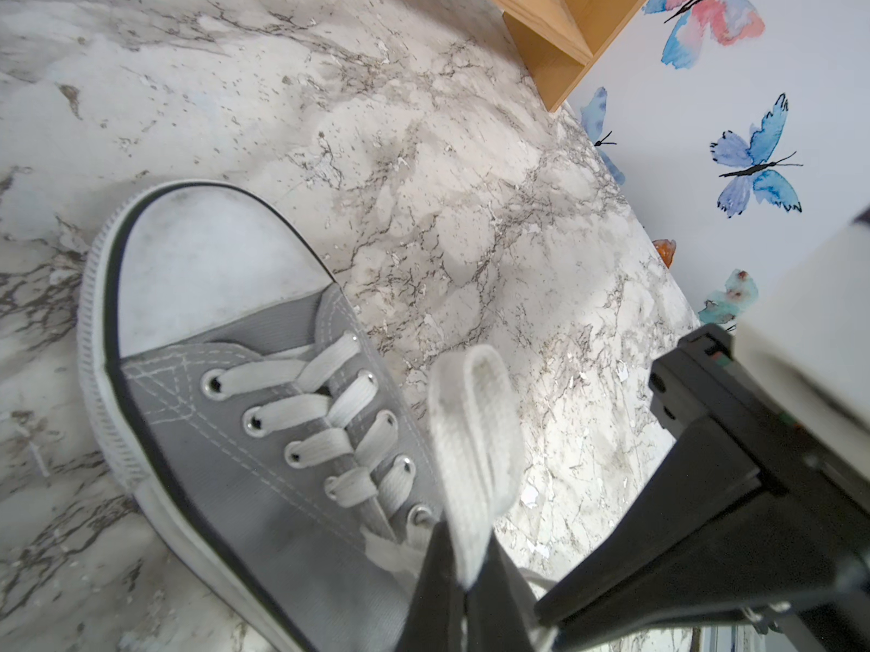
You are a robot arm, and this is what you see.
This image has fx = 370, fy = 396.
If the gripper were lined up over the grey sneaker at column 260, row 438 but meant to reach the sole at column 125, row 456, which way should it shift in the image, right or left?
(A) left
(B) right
(A)
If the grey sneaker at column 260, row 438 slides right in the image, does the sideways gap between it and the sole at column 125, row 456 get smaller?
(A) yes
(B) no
(B)
